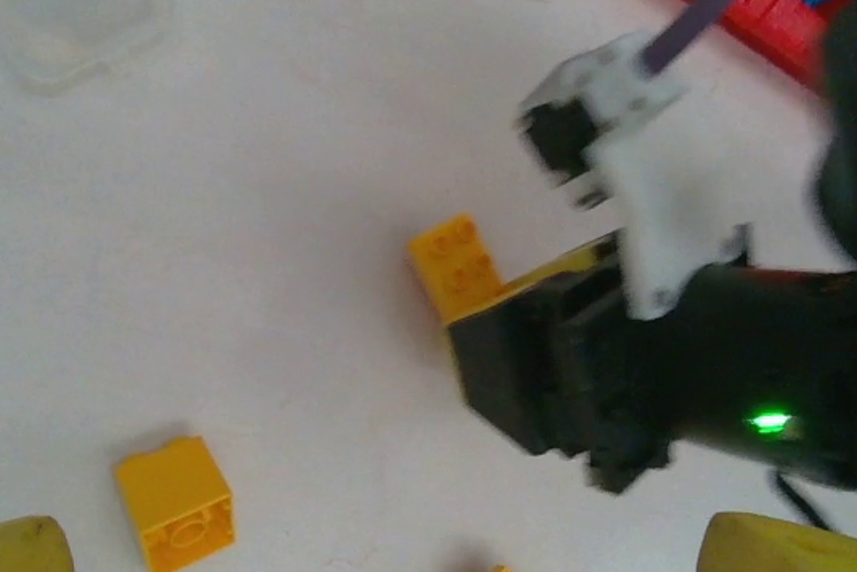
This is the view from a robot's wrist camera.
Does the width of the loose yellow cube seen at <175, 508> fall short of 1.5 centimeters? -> No.
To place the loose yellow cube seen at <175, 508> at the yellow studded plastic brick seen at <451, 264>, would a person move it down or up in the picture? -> Up.
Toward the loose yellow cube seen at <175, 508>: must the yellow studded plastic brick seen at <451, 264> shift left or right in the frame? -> Left.
